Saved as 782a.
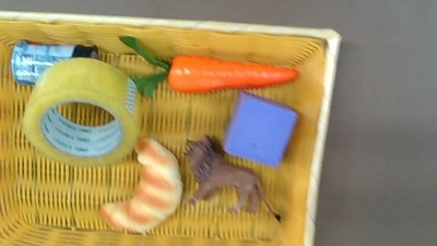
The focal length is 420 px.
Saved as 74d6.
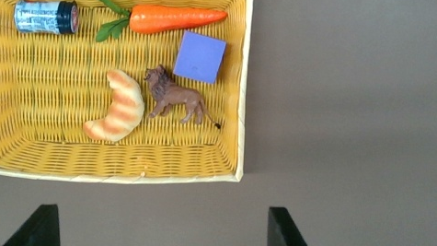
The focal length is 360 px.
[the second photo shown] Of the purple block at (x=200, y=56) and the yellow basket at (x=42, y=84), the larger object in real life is the yellow basket.
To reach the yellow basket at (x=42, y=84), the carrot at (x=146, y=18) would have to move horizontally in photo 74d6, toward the left.
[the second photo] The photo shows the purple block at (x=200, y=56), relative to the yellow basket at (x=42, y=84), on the right.
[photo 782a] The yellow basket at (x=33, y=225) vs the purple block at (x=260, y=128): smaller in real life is the purple block.
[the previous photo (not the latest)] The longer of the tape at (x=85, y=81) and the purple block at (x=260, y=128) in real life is the tape.
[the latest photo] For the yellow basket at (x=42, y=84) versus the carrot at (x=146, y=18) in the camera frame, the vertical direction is down.
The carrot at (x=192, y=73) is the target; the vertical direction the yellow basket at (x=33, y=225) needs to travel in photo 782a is up.
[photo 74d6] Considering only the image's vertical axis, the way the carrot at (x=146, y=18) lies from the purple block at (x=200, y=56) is up.
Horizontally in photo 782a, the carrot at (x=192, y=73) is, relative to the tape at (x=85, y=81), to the right.
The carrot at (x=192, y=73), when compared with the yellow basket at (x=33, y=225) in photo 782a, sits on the right.
